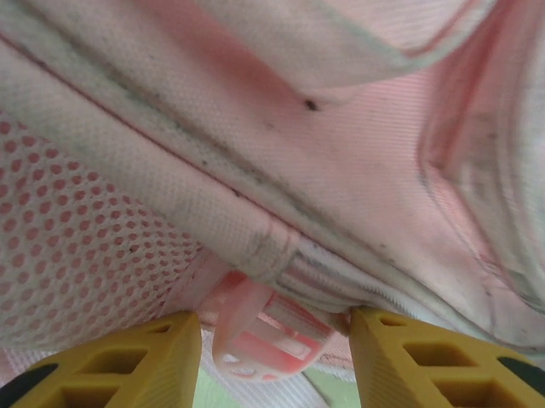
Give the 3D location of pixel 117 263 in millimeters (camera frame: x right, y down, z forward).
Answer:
(-36, 14, 79)

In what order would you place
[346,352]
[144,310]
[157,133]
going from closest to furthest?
[157,133] < [144,310] < [346,352]

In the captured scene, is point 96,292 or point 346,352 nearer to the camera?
point 96,292

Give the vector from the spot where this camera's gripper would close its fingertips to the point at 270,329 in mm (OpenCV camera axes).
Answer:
(-2, -1, -4)

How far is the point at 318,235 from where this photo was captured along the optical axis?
79 mm

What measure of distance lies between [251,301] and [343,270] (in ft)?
0.081

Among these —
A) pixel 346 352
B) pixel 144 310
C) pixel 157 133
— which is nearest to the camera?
pixel 157 133

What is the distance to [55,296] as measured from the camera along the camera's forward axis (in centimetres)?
7.5

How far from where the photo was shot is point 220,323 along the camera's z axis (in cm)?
8.7

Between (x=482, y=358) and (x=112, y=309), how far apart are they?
8.1 cm

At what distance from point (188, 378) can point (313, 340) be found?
0.112 feet

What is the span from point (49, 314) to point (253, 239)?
0.164ft

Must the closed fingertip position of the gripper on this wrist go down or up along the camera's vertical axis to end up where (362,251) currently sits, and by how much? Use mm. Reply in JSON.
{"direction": "up", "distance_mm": 23}

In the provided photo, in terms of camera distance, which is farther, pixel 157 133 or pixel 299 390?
pixel 299 390

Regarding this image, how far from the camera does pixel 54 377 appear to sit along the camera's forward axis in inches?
2.39

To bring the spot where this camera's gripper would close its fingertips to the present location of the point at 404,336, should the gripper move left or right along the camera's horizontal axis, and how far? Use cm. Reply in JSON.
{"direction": "right", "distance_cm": 2.8}

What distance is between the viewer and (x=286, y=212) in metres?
0.075

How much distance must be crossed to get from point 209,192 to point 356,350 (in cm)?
5.9

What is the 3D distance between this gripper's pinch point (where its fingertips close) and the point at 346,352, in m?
0.032

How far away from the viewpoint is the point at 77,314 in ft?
0.254

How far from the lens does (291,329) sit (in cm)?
9.1

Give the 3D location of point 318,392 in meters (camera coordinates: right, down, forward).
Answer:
(0.021, 0.080, 0.140)

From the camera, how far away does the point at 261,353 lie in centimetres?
8.9

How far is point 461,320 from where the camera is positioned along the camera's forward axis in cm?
10.4

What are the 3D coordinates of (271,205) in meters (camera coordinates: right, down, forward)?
(0.000, 0.000, 0.074)

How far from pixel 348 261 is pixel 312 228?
14mm

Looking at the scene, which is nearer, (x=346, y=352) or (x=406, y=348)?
(x=406, y=348)
